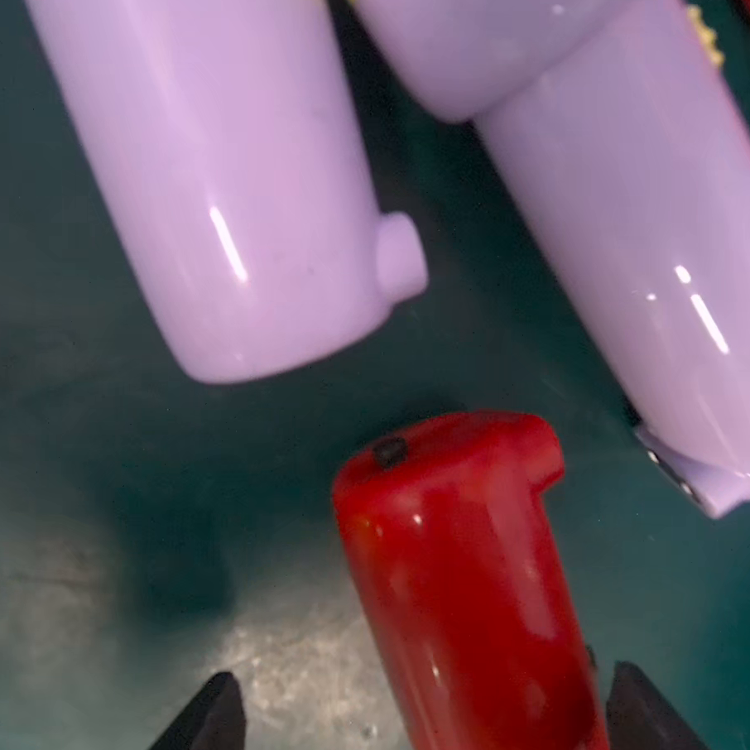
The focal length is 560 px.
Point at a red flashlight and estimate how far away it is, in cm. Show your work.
Location: (458, 575)
Opposite edges: (376, 641), (573, 610)
Span in the image = √((573 - 376)² + (641 - 610)²) = 199 px
Physical span ≈ 3.3 cm
Distance from the camera = focal length × physical span / span in the image = 560 × 3.3 / 199 = 9.3 cm
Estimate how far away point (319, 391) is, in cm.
10.7
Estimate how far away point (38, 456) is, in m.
0.096
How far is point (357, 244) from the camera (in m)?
0.076
